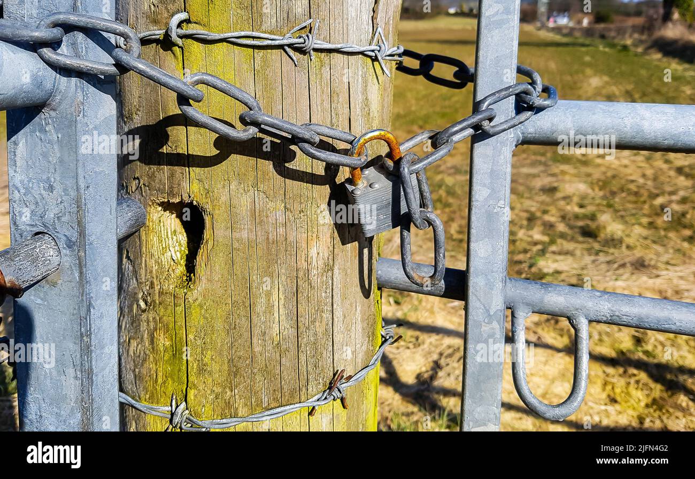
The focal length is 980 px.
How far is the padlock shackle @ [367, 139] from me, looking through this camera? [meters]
0.688 meters
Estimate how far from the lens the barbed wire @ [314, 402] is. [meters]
0.764 meters
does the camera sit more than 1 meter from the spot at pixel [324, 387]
no
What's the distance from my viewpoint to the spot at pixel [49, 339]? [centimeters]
62.0 centimeters
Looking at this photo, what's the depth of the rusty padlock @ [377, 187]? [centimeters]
71.7 centimeters
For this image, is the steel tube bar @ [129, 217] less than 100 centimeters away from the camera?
yes
